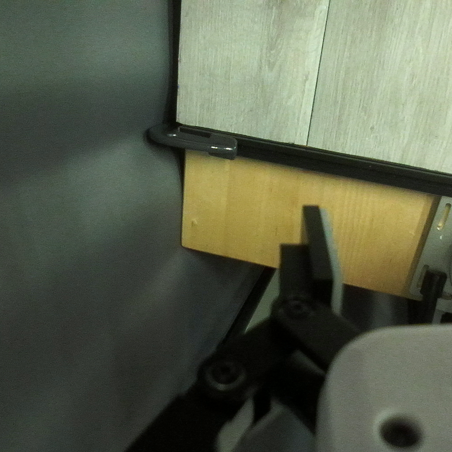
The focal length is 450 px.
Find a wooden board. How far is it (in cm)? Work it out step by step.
Location: (246, 195)
Edges: (184, 195), (421, 246)
Size in the image = sqrt((421 - 184)**2 + (246 - 195)**2) = 242 px
Physical size ~ 28.9 cm
Distance = focal length * physical size / size in the image = 450 * 28.9 / 242 = 53.7 cm
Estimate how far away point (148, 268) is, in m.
0.53
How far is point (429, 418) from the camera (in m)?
0.07
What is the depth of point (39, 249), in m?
0.38
